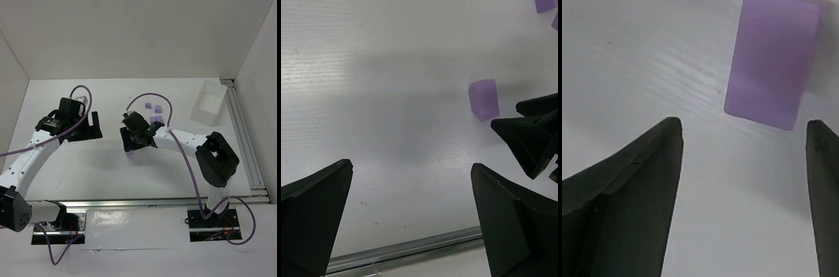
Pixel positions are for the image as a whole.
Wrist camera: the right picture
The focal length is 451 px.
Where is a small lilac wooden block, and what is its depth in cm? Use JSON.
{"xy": [774, 57], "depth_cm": 17.4}
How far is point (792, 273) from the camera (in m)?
0.229
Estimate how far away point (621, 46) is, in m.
0.215
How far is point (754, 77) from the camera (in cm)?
17.8
